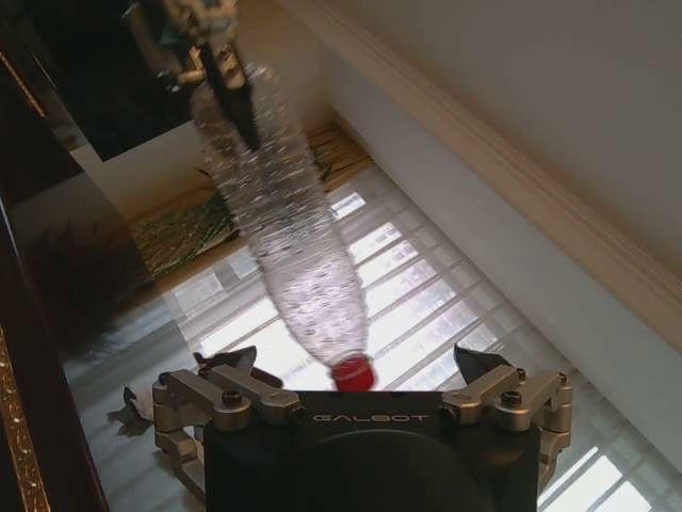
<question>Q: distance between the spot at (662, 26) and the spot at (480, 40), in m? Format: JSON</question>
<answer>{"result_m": 0.78}</answer>
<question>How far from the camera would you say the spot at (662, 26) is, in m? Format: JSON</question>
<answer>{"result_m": 1.31}</answer>
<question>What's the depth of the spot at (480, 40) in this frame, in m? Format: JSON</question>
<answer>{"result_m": 1.94}</answer>
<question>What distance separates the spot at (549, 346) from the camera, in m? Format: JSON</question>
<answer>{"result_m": 2.56}</answer>
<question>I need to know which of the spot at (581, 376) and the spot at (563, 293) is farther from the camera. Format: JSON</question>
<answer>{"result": "spot at (581, 376)"}</answer>
